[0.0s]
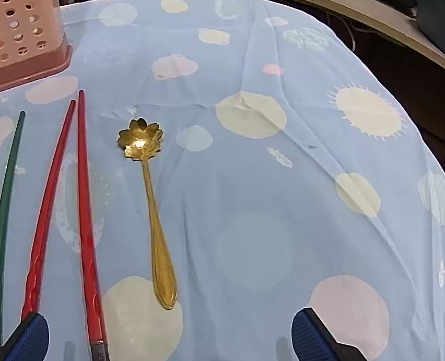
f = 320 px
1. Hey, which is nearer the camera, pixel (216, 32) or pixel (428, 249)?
Pixel (428, 249).
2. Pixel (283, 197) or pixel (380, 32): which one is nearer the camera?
Pixel (283, 197).
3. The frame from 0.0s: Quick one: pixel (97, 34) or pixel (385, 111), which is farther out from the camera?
Pixel (97, 34).
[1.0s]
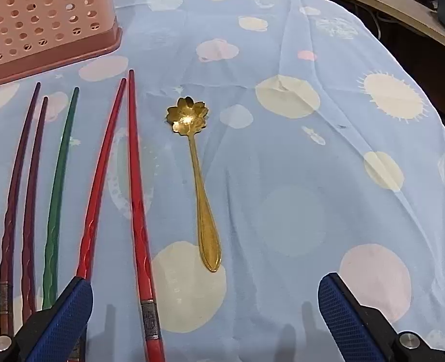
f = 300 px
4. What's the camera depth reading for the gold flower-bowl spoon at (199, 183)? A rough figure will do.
7 inches.
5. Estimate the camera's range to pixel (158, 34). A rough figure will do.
12 inches.
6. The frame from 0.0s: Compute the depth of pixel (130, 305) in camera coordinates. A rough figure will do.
6 inches.
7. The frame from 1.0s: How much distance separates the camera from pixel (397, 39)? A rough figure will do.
21 inches.
